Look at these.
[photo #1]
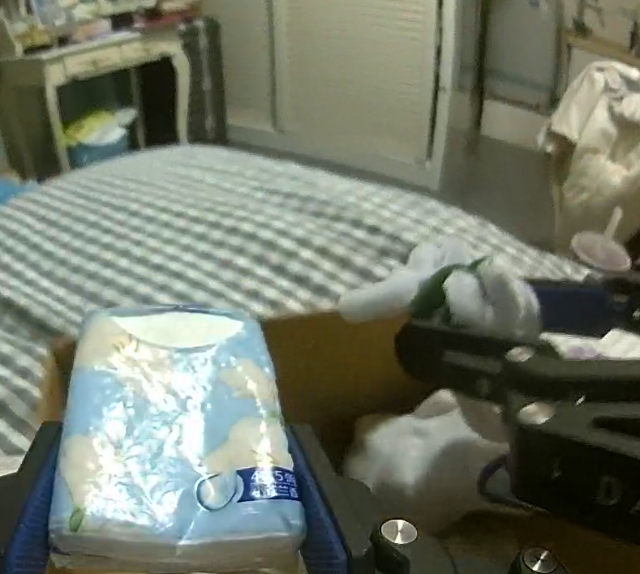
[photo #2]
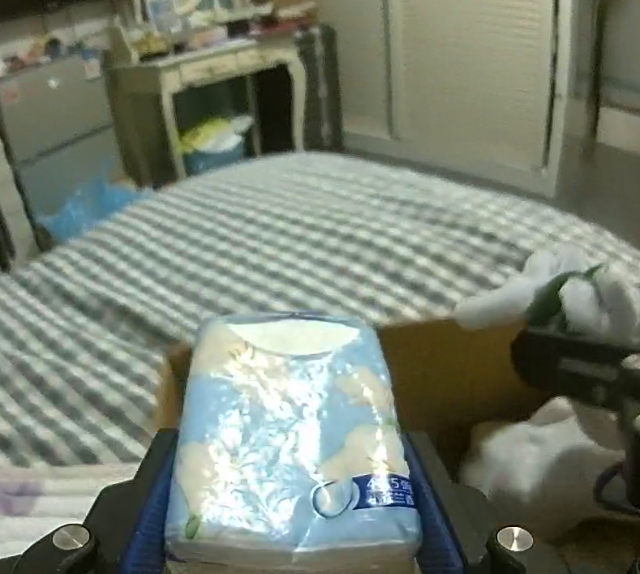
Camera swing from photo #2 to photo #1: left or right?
right
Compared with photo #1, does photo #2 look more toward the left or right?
left
